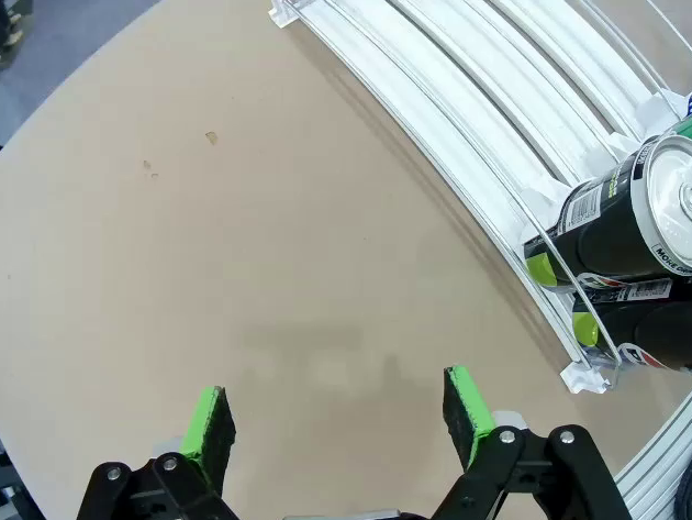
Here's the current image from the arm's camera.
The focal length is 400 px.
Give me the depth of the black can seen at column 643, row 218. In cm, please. It's 11.8 cm away.
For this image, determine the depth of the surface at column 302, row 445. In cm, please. About 25.2 cm from the camera.
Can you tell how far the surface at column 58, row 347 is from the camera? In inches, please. I'd estimate 10.7 in.
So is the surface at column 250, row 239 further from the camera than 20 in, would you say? no
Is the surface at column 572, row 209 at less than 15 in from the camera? yes
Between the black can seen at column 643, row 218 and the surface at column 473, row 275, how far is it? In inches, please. About 5.7 in apart.
